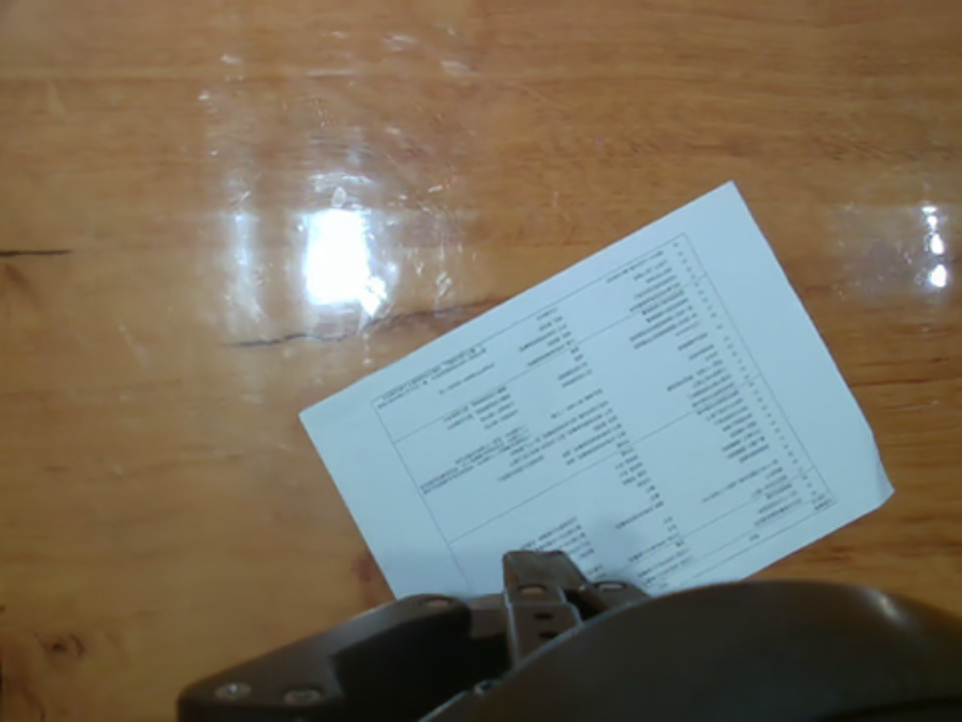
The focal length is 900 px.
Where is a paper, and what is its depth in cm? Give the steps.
Pixel: (622, 428)
Edges: (384, 570), (818, 336)
Span in the image = √((818 - 384)² + (570 - 336)²) = 493 px
Actual span ≈ 29.7 cm
Distance from the camera = focal length × actual span / span in the image = 900 × 29.7 / 493 = 54.2 cm
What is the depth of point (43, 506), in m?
0.532
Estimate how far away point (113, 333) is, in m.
0.537
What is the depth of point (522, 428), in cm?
54.2
